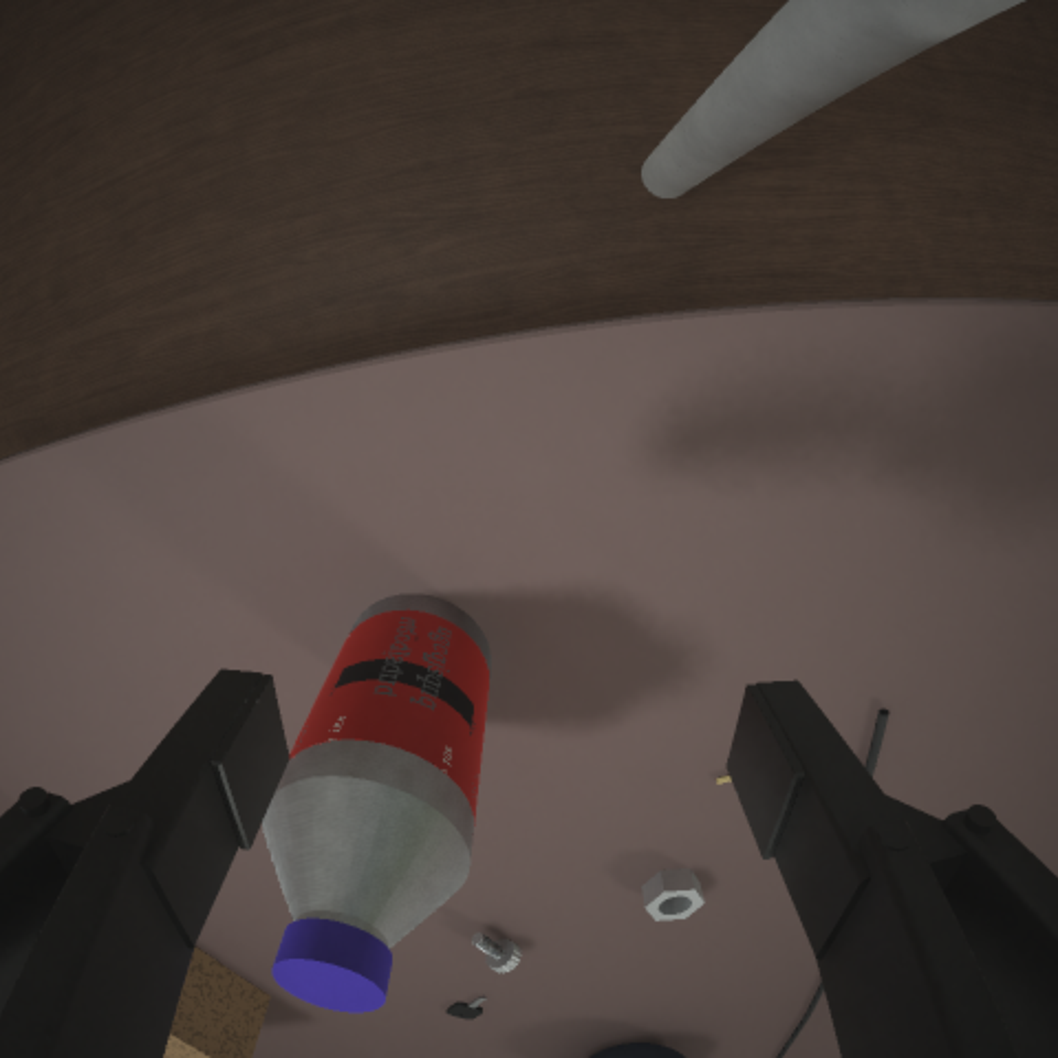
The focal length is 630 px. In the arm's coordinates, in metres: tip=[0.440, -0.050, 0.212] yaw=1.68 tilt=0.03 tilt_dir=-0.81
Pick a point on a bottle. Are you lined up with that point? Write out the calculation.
Bottle: pixel (380, 799)
Spot straight below the gripper: (522, 478)
Offset right in the image ≈ -0.035 m
Offset up in the image ≈ -0.056 m
Image right, in the arm's axes = (cos(yaw), sin(yaw)) = (cos(1.68), sin(1.68)) = (-0.109, 0.994)
Image up, in the arm's axes = (-sin(yaw), cos(yaw)) = (-0.994, -0.109)
Move = offset right × image right + offset up × image up = -0.035 × (-0.109, 0.994) + (-0.056) × (-0.994, -0.109) = (0.059, -0.029) m
Goal = tip + move = (0.440, -0.050) + (0.059, -0.029) = (0.499, -0.079) m
Length of the move = √(0.059² + (-0.029)²) = 0.066 m
Lined up (within 0.02 m)? 0.066 ≥ 0.02, so no
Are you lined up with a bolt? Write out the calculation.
Bolt: pixel (499, 953)
Spot straight below the gripper: (522, 478)
Offset right in the image ≈ -0.007 m
Offset up in the image ≈ -0.311 m
Image right, in the arm's axes = (cos(yaw), sin(yaw)) = (cos(1.68), sin(1.68)) = (-0.109, 0.994)
Image up, in the arm's axes = (-sin(yaw), cos(yaw)) = (-0.994, -0.109)
Move = offset right × image right + offset up × image up = -0.007 × (-0.109, 0.994) + (-0.311) × (-0.994, -0.109) = (0.310, 0.027) m
Goal = tip + move = (0.440, -0.050) + (0.310, 0.027) = (0.750, -0.023) m
Length of the move = √(0.310² + 0.027²) = 0.311 m
Lined up (within 0.02 m)? 0.311 ≥ 0.02, so no
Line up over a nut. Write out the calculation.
Nut: pixel (673, 887)
Spot straight below the gripper: (522, 478)
Offset right in the image ≈ 0.094 m
Offset up in the image ≈ -0.236 m
Image right, in the arm's axes = (cos(yaw), sin(yaw)) = (cos(1.68), sin(1.68)) = (-0.109, 0.994)
Image up, in the arm's axes = (-sin(yaw), cos(yaw)) = (-0.994, -0.109)
Move = offset right × image right + offset up × image up = 0.094 × (-0.109, 0.994) + (-0.236) × (-0.994, -0.109) = (0.224, 0.119) m
Goal = tip + move = (0.440, -0.050) + (0.224, 0.119) = (0.664, 0.069) m
Length of the move = √(0.224² + 0.119²) = 0.254 m
Lined up before the move (within 0.02 m)? 0.254 ≥ 0.02, so no
